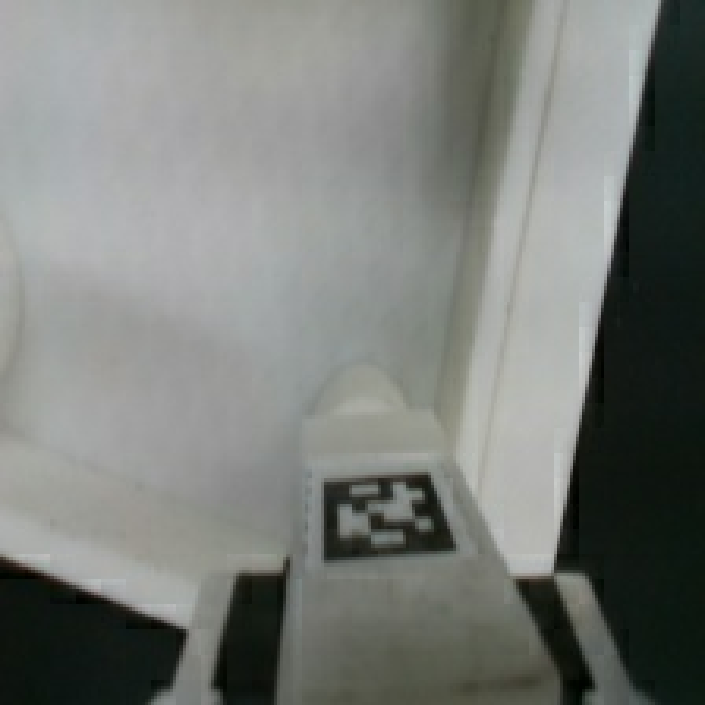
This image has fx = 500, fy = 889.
From the camera's point of view, how much farther is the spot at (39, 649) than the spot at (571, 442)? 1.2 inches
From the camera's point of view, how much farther is the spot at (593, 577) than the spot at (23, 524)? 1.2 inches
Estimate the distance that separates the spot at (146, 319) and the spot at (627, 190). 5.4 inches
What's the distance to the spot at (215, 454) from the camera position? 5.7 inches
Need depth of the spot at (627, 190) from the camera. 5.5 inches
The spot at (146, 319) is less than 2 inches from camera, true? (Y/N) N
Report the point-to-point distance between the spot at (39, 649) and the spot at (571, 442). 6.1 inches
